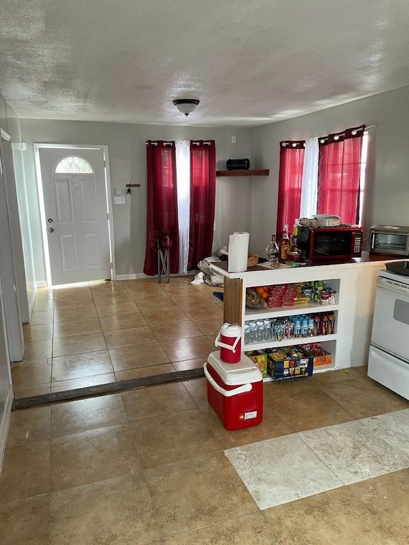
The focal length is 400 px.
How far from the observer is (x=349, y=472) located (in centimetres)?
216

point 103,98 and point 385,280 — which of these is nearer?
point 385,280

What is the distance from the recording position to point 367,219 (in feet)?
13.8

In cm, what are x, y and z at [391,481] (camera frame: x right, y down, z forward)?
(98, 109, 209)

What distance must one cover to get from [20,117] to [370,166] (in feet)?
14.6

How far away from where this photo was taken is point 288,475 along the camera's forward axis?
2.14m

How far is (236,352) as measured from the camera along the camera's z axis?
8.41 feet

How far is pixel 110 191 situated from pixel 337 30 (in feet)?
14.4

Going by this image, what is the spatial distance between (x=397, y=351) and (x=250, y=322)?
3.48ft

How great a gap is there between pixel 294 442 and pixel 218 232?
4700mm

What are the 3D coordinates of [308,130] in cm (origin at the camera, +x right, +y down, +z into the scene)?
(133, -181, 510)

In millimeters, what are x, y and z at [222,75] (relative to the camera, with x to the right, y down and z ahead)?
(138, -1550, 3152)

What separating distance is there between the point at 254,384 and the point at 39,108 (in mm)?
4047

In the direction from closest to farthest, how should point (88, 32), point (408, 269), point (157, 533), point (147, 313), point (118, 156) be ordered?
point (157, 533), point (88, 32), point (408, 269), point (147, 313), point (118, 156)

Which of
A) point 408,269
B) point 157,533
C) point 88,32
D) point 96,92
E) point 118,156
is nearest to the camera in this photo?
point 157,533

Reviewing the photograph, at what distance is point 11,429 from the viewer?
255cm

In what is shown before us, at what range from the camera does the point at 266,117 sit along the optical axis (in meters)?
5.37

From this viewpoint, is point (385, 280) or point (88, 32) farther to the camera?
point (385, 280)

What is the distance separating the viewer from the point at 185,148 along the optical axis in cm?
625

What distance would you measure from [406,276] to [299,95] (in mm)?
2176

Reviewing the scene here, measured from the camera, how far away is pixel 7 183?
4.09 meters

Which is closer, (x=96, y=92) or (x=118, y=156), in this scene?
(x=96, y=92)

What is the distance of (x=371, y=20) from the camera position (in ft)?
6.95
